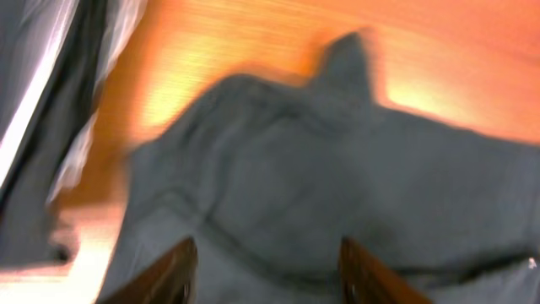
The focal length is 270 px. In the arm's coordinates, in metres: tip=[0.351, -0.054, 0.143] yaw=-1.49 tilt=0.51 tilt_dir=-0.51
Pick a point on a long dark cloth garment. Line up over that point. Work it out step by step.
Long dark cloth garment: at (288, 168)
Spot straight below the gripper: (216, 184)
Gap right in the picture ≈ 0.067 m
Gap up in the picture ≈ 0.013 m
Picture right, in the arm's axes = (cos(yaw), sin(yaw)) = (cos(-1.49), sin(-1.49)) = (0.081, -0.997)
Picture up, in the arm's axes = (-sin(yaw), cos(yaw)) = (0.997, 0.081)
Move = gap right × picture right + gap up × picture up = 0.067 × (0.081, -0.997) + 0.013 × (0.997, 0.081) = (0.018, -0.066) m
New position = tip + move = (0.351, -0.054) + (0.018, -0.066) = (0.369, -0.120) m
Distance to move = √(0.018² + (-0.066)²) = 0.068 m
Already lined up (within 0.02 m)? 0.068 ≥ 0.02, so no
